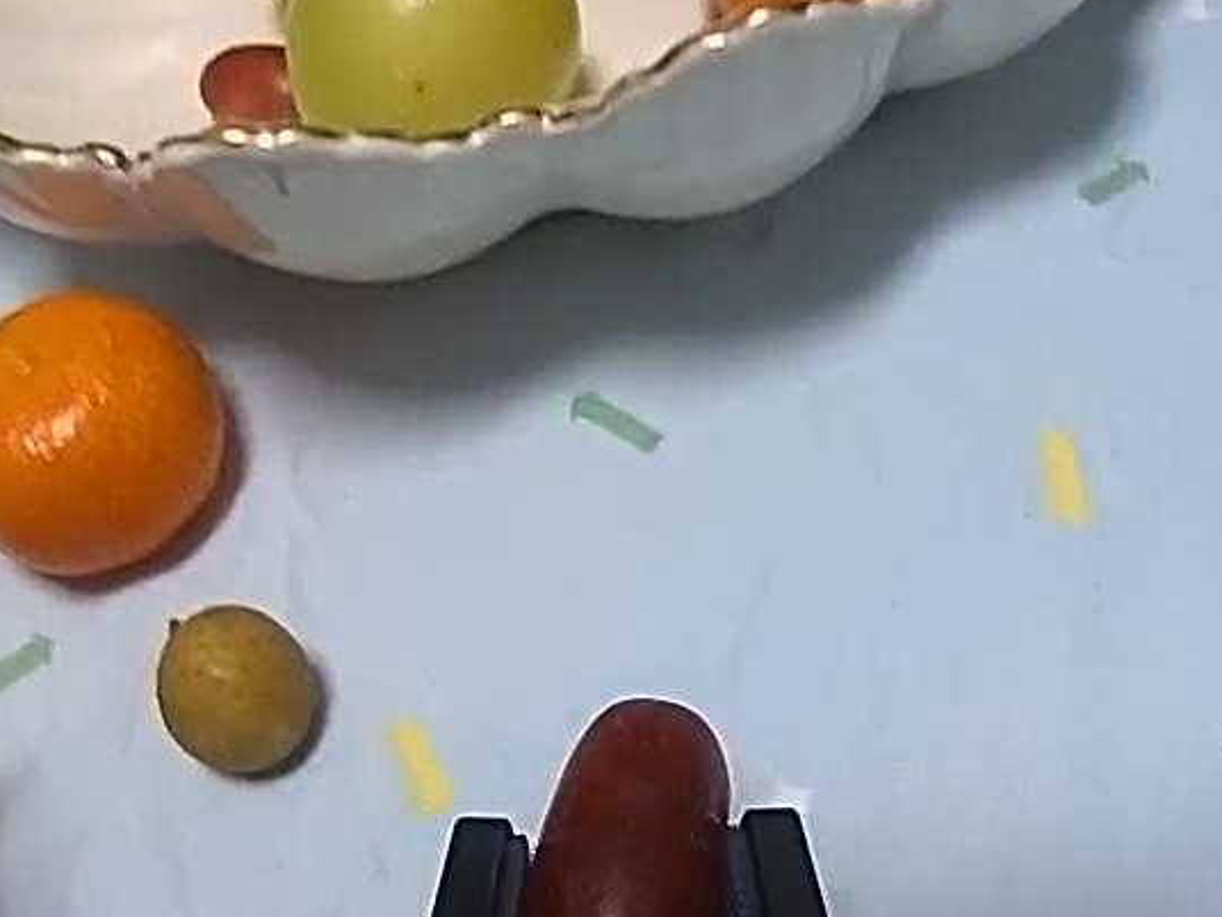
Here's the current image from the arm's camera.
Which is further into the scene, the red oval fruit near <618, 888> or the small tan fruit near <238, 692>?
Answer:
small tan fruit
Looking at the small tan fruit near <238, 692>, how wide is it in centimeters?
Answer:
2.4
